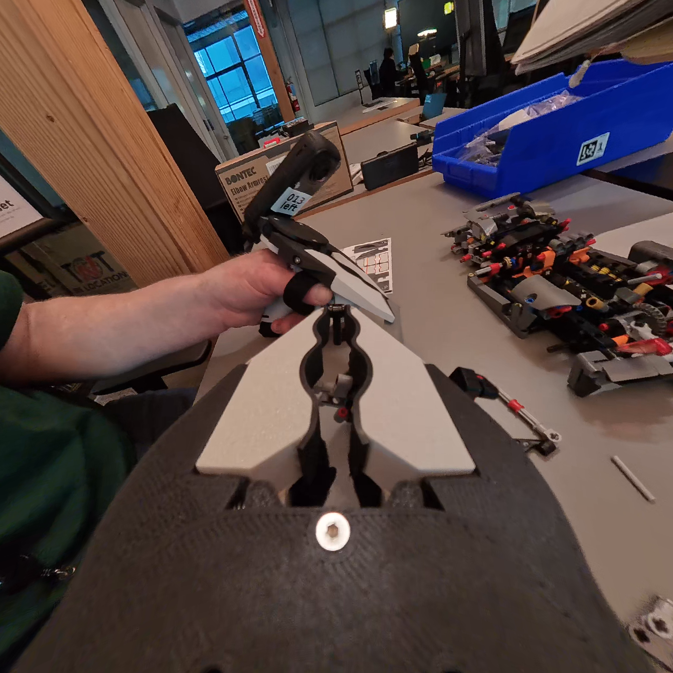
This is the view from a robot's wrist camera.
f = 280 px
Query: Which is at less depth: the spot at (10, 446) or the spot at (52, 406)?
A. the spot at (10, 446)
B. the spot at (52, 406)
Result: A
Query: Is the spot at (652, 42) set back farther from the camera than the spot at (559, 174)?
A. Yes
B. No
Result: B
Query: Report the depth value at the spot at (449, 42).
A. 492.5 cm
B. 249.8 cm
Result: A
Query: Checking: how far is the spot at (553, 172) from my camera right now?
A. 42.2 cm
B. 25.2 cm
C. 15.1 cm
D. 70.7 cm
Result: A
